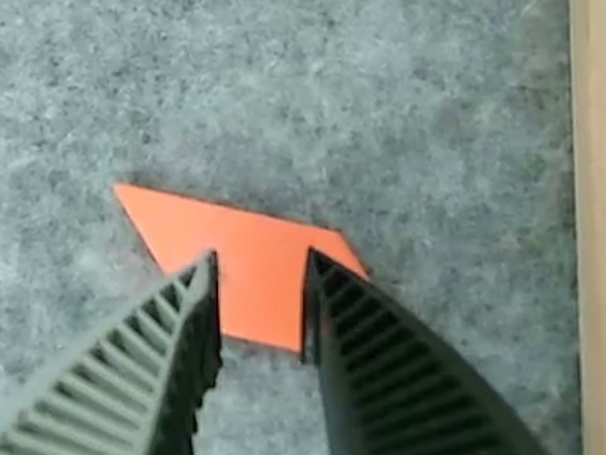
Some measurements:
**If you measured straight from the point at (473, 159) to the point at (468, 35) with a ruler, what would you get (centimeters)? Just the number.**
2.5

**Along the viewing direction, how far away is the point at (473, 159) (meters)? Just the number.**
0.148

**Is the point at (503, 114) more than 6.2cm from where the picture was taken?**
yes

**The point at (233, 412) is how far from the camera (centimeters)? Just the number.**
15.0

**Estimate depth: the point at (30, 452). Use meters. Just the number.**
0.087

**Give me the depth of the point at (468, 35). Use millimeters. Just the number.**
148

